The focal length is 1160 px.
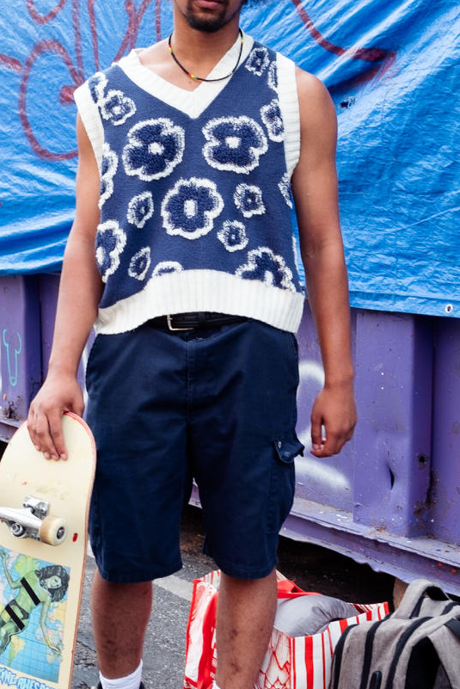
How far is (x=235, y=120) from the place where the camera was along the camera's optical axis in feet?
8.69

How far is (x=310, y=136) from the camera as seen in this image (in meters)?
2.73

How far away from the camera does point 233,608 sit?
2810 mm

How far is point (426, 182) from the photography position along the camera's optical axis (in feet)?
11.6

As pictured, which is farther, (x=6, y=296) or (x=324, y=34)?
(x=6, y=296)

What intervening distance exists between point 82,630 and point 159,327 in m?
1.64

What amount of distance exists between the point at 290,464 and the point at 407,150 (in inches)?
49.6

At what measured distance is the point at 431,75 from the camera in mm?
3484

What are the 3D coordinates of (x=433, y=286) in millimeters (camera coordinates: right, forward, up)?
(611, 3499, 175)

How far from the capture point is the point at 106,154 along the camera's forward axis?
2.68m

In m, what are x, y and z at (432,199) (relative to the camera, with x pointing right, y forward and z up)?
(0.61, 3.52, 0.43)

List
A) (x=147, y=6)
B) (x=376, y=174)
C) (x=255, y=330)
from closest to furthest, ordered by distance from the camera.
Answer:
1. (x=255, y=330)
2. (x=376, y=174)
3. (x=147, y=6)

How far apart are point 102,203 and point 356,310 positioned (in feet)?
4.34

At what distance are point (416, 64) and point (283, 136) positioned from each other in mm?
1039

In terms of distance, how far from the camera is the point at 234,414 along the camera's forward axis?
267 cm

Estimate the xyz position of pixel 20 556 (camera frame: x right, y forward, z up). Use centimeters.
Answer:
(-48, 266, -49)

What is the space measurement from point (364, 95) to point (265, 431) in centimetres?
148

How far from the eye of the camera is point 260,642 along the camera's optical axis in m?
2.80

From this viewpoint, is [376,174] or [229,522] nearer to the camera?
[229,522]

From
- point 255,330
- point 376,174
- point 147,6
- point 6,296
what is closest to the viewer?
point 255,330

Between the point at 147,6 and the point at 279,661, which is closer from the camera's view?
the point at 279,661

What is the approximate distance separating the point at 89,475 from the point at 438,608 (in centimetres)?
97

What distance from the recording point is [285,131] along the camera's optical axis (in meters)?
2.69
